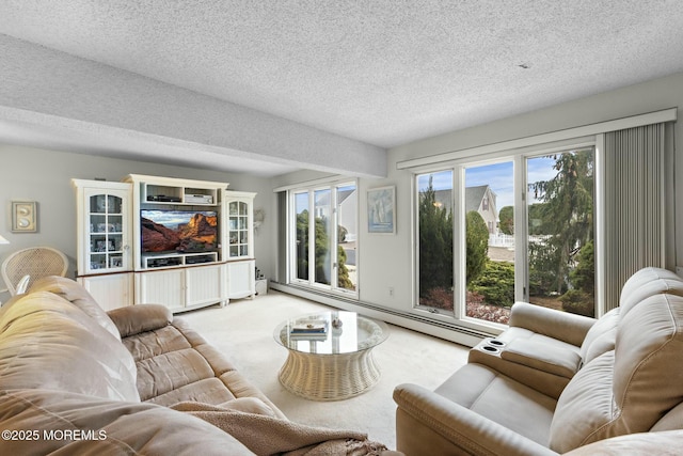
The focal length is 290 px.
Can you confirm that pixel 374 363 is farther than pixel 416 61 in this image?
Yes

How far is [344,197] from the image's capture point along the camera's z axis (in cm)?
479

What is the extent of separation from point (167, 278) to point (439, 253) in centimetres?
388

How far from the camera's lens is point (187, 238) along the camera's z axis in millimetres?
4688

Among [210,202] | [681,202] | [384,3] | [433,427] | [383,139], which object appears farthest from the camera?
[210,202]

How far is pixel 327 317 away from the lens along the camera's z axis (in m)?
2.88

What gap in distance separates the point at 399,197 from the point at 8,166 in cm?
499

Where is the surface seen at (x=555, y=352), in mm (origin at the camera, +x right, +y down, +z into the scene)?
(1231, 718, 1659)

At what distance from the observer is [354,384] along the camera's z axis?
7.41 ft

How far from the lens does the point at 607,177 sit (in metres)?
2.26

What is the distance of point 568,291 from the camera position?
2.62m

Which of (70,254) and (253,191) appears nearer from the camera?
(70,254)

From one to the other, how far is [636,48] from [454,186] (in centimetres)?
177

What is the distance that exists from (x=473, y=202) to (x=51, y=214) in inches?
215

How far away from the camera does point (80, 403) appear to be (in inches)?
25.1

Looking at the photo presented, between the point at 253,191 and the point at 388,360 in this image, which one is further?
the point at 253,191

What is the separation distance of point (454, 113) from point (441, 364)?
7.70ft

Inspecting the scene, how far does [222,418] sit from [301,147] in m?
2.54

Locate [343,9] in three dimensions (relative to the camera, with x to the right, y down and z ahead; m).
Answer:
(0.01, -1.05, 1.38)

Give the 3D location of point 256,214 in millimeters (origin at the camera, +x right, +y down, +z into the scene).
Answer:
(-1741, -285, 5918)

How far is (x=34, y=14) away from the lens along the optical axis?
141 cm

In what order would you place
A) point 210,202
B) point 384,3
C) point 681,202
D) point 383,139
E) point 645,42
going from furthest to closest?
point 210,202 → point 383,139 → point 681,202 → point 645,42 → point 384,3

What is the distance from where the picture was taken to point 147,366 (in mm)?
1781
